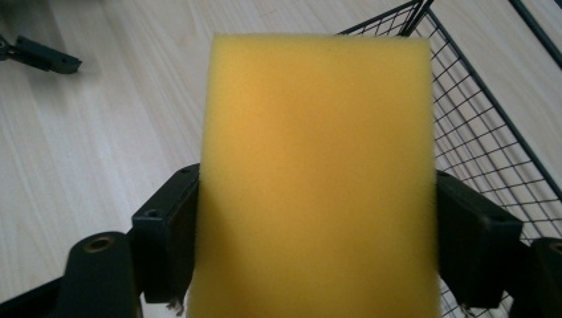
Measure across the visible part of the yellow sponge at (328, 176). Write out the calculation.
Actual size ≈ 6.7 cm
Opposite edges: (200, 176), (434, 176)
Size in the image = 434 - 200 = 234 px
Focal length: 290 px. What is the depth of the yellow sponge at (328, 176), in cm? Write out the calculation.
Depth = focal length * actual size / size in the image = 290 * 6.7 / 234 = 8.3 cm
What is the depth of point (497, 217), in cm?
6.5
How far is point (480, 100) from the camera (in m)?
0.261
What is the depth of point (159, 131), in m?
0.241
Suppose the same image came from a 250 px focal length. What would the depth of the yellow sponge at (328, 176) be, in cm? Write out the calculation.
Depth = focal length * actual size / size in the image = 250 * 6.7 / 234 = 7.2 cm
